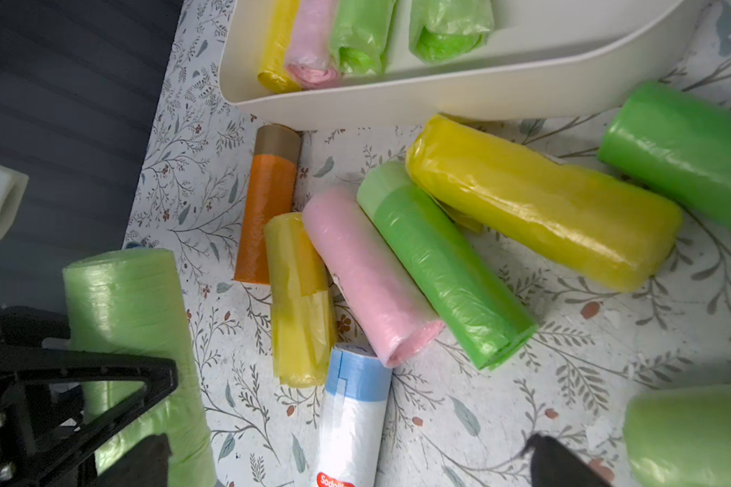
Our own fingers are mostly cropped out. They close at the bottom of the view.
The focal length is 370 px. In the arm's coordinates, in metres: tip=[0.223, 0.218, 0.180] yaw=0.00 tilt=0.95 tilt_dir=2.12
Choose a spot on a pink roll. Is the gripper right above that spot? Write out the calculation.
Pink roll: at (392, 310)
Going straight down, the gripper lands at: (519, 409)
Gap right in the image ≈ -0.059 m
Gap up in the image ≈ 0.055 m
Image right, in the arm's axes = (cos(yaw), sin(yaw)) = (cos(0.00), sin(0.00)) = (1.000, 0.000)
Image up, in the arm's axes = (-sin(yaw), cos(yaw)) = (0.000, 1.000)
Move = gap right × image right + gap up × image up = -0.059 × (1.000, 0.000) + 0.055 × (0.000, 1.000) = (-0.059, 0.055) m
Goal = tip + move = (0.223, 0.218) + (-0.059, 0.055) = (0.164, 0.273) m
Distance to move = √((-0.059)² + 0.055²) = 0.081 m
Lined up (within 0.02 m)? 0.081 ≥ 0.02, so no
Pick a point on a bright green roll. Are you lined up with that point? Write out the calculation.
Bright green roll: at (490, 321)
Going straight down, the gripper lands at: (519, 409)
Gap right in the image ≈ 0.001 m
Gap up in the image ≈ 0.045 m
Image right, in the arm's axes = (cos(yaw), sin(yaw)) = (cos(0.00), sin(0.00)) = (1.000, 0.000)
Image up, in the arm's axes = (-sin(yaw), cos(yaw)) = (0.000, 1.000)
Move = gap right × image right + gap up × image up = 0.001 × (1.000, 0.000) + 0.045 × (0.000, 1.000) = (0.001, 0.045) m
Goal = tip + move = (0.223, 0.218) + (0.001, 0.045) = (0.224, 0.263) m
Distance to move = √(0.001² + 0.045²) = 0.045 m
Lined up (within 0.02 m)? 0.045 ≥ 0.02, so no
